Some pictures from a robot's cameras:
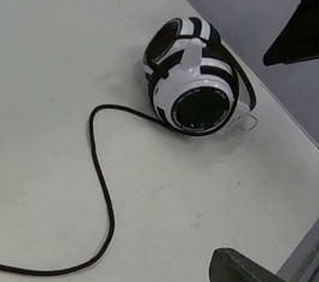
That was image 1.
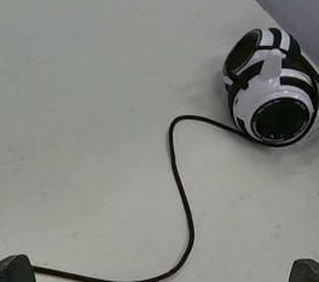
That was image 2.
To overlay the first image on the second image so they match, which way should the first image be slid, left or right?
Right
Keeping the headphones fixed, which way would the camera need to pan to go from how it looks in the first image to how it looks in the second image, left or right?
Left
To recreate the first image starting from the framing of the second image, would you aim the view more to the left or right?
Right
